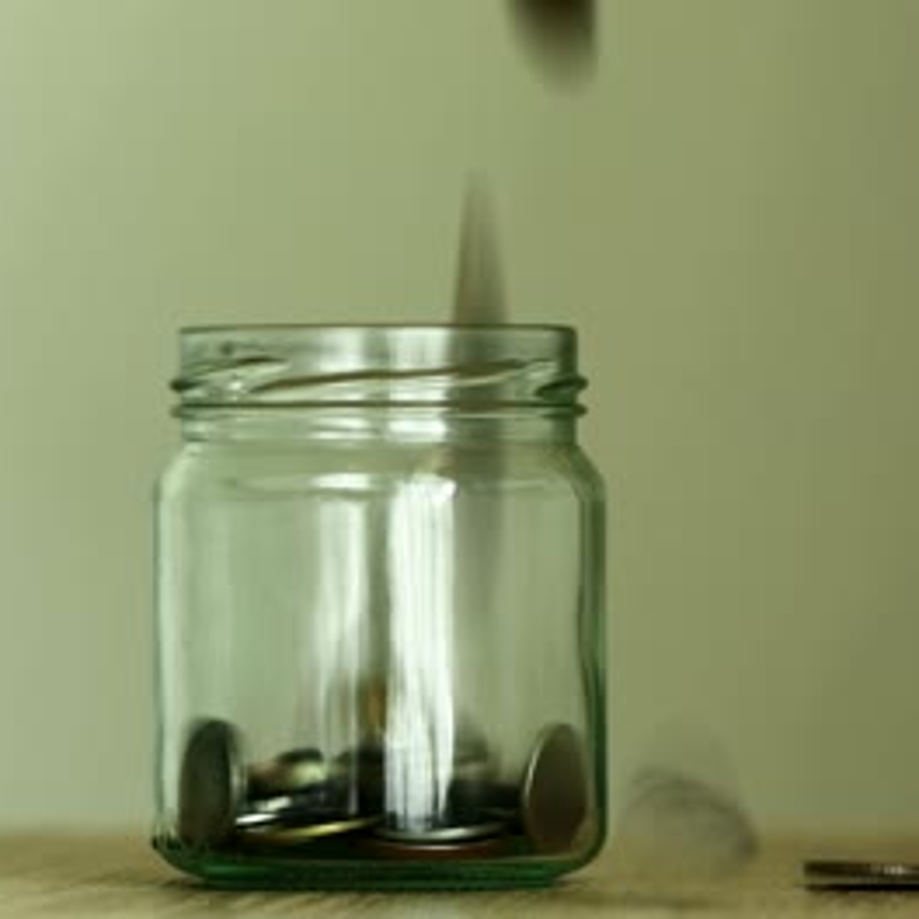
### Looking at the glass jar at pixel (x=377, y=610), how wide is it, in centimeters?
7.3

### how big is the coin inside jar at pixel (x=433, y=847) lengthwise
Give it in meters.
0.025

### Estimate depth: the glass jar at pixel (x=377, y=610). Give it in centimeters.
86.4

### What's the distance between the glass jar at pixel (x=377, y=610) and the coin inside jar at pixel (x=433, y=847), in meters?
0.043

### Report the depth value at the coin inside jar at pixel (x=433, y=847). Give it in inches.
33.3

